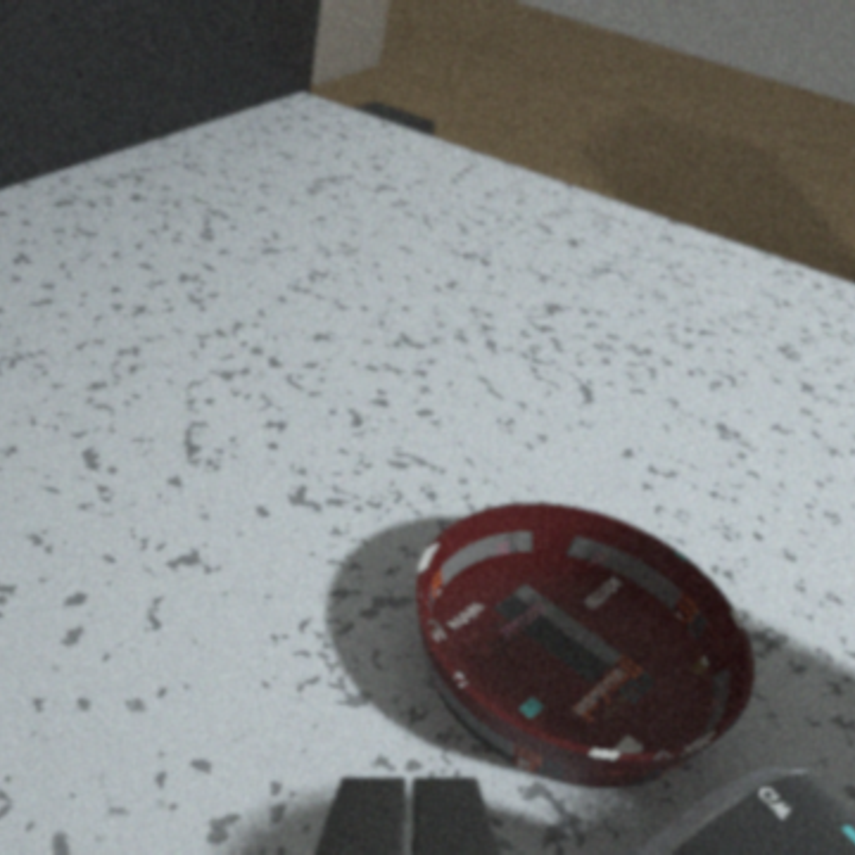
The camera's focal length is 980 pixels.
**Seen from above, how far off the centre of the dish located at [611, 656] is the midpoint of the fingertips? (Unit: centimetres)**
15.2 cm.

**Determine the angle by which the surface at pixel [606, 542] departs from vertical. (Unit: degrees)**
16°.

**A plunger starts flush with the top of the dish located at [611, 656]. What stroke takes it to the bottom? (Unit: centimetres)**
1.6 cm.

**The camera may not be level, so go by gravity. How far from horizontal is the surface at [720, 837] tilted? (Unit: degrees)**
18°.

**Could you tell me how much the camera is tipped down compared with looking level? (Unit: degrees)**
34°.

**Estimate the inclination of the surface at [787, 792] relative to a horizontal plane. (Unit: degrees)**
13°.

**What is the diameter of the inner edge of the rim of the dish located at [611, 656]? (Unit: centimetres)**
10.0 cm.

